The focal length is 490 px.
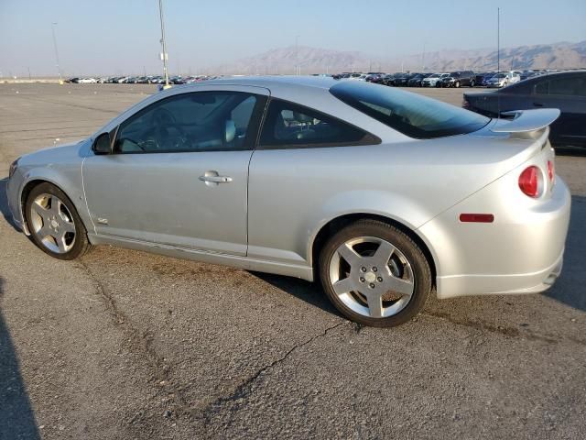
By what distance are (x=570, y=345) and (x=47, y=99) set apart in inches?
1423

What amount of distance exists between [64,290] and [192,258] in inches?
40.8

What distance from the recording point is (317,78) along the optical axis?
373 cm

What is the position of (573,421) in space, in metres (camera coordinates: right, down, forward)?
(1.28, 0.92, 2.24)

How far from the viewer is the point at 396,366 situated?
8.87ft

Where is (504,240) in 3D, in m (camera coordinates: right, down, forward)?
(1.15, 0.11, 2.68)

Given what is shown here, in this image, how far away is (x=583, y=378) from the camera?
2.55m

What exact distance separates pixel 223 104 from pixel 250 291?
138cm

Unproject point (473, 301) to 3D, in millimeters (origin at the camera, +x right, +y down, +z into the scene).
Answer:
(1272, 570, 3449)

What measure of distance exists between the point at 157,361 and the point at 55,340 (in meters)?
0.73

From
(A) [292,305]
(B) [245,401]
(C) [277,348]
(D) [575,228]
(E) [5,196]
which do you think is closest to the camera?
(B) [245,401]

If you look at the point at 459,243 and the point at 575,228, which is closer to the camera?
the point at 459,243

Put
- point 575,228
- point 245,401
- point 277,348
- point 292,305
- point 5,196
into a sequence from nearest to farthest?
point 245,401 < point 277,348 < point 292,305 < point 575,228 < point 5,196

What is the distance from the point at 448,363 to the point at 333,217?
1.05 metres

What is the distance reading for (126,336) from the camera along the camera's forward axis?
305 centimetres

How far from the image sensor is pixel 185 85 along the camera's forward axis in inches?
145

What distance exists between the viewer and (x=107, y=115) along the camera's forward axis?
64.6ft

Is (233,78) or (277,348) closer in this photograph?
(277,348)

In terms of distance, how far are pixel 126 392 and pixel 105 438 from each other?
1.05ft

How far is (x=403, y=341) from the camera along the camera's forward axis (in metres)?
2.95

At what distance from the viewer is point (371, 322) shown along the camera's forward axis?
10.2 feet

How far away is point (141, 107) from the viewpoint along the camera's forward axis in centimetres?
378

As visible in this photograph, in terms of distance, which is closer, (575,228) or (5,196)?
(575,228)
